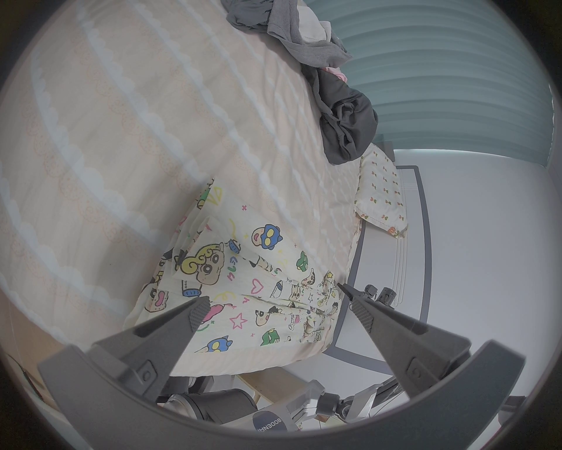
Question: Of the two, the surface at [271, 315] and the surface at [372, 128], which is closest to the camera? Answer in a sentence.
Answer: In the depth comparison of the surface at [271, 315] and the surface at [372, 128], the closer one is the surface at [271, 315].

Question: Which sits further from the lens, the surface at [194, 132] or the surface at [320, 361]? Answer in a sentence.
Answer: Between the surface at [320, 361] and the surface at [194, 132], the one lying at greater depth is the surface at [320, 361].

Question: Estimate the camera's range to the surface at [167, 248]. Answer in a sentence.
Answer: In this image, the depth of the surface at [167, 248] is roughly 12.8 cm.

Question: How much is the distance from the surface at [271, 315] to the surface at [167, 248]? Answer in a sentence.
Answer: The Euclidean distance from the surface at [271, 315] to the surface at [167, 248] measures 19.6 cm.

